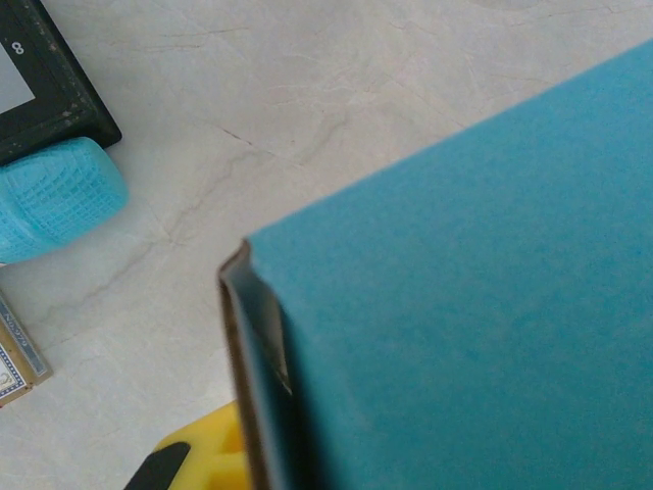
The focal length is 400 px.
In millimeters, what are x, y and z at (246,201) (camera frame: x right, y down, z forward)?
(-42, -25, 228)

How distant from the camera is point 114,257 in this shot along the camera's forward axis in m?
0.214

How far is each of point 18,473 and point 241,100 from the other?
0.230 metres

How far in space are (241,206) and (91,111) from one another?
3.37 inches

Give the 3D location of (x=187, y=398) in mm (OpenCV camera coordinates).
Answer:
(-75, 85, 223)

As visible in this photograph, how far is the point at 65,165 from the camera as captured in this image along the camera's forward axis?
6.75 inches

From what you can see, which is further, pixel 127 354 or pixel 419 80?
pixel 419 80

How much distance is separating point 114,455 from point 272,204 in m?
0.162

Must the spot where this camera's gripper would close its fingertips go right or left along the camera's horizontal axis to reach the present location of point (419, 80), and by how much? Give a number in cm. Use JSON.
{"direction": "right", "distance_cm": 6.1}

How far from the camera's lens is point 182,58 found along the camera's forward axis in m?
0.220

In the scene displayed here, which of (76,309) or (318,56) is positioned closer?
(76,309)

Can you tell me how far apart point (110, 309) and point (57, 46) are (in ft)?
0.421

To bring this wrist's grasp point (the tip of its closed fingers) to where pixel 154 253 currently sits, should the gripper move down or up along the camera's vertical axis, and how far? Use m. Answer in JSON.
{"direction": "up", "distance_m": 0.031}

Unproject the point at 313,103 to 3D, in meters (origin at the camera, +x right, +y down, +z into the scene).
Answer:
(-0.004, -0.084, 0.235)

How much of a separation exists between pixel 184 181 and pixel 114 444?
0.148 metres

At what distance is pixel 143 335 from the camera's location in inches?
8.57

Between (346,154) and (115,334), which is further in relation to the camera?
(346,154)

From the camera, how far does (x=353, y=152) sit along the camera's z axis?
24.1 centimetres

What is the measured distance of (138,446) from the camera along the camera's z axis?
8.57 inches

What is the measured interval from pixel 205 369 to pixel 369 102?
183 millimetres

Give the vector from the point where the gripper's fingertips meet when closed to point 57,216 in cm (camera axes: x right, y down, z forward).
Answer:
(-11.6, -4.8, 8.1)

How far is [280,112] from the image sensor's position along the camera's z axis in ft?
0.760

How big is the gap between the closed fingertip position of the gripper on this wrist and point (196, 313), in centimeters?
14.8

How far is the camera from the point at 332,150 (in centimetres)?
23.8

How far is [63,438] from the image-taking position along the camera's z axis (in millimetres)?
210
